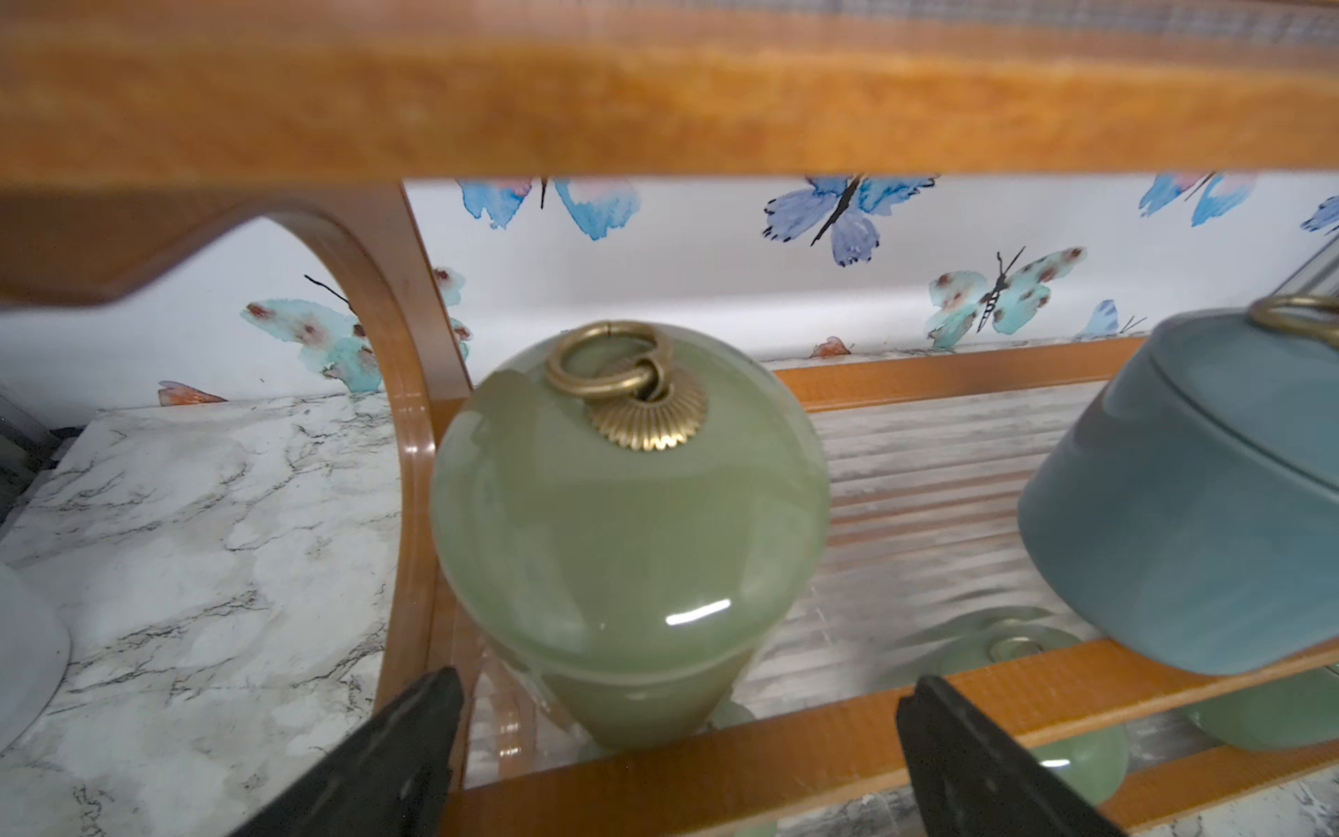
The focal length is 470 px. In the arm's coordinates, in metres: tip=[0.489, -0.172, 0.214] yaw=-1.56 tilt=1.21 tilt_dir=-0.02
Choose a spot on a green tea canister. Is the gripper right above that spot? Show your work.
Green tea canister: pixel (629, 523)
Spot straight below the gripper: (676, 691)
Offset right in the image ~ -0.011 m
Offset up in the image ~ 0.012 m
Image right, in the arm's axes = (cos(yaw), sin(yaw)) = (cos(-1.56), sin(-1.56)) = (0.011, -1.000)
Image up, in the arm's axes = (-sin(yaw), cos(yaw)) = (1.000, 0.011)
Move = offset right * image right + offset up * image up = -0.011 * (0.011, -1.000) + 0.012 * (1.000, 0.011) = (0.012, 0.011) m
Target = tip + move = (0.489, -0.172) + (0.012, 0.011) = (0.501, -0.161) m
Length of the move = sqrt(0.012**2 + 0.011**2) = 0.016 m
Lined up (within 0.02 m)? 0.016 < 0.02, so yes
